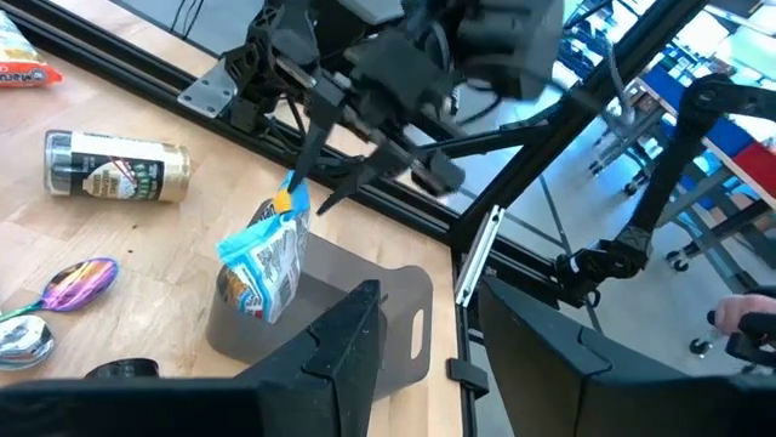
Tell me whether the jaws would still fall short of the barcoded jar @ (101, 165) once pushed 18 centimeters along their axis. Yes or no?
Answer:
yes
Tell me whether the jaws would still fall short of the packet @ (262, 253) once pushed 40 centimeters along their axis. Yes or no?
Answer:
no
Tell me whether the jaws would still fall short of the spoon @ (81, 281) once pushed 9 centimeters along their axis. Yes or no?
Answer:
yes
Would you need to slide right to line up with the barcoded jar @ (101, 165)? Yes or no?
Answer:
no
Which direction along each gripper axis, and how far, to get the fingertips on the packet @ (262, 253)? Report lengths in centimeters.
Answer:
10.4 centimeters to the left, 6.3 centimeters down and 16.3 centimeters forward
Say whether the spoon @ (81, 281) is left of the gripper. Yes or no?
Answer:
yes
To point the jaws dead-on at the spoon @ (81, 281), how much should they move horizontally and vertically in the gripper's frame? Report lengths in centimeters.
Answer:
25.5 centimeters to the left and 9.3 centimeters down
